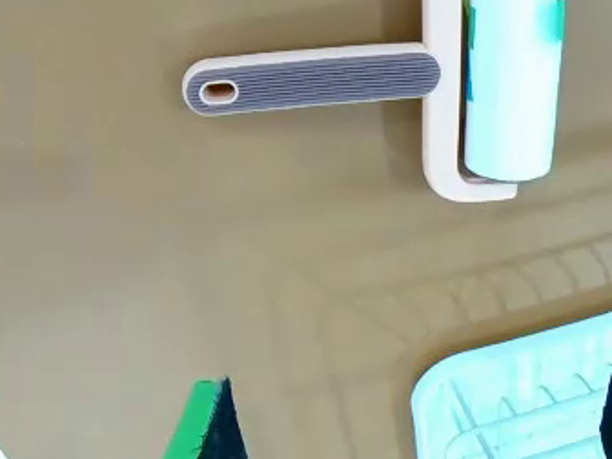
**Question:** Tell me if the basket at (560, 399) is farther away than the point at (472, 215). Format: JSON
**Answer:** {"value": true}

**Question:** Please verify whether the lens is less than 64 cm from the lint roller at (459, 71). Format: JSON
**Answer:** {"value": true}

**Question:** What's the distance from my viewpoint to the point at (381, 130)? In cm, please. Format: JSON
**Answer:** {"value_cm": 31.5}

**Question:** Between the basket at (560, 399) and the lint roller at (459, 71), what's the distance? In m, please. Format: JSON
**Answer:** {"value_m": 0.251}

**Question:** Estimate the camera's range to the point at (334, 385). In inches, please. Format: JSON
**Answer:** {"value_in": 15.4}

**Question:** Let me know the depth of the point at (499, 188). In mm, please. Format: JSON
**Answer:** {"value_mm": 325}

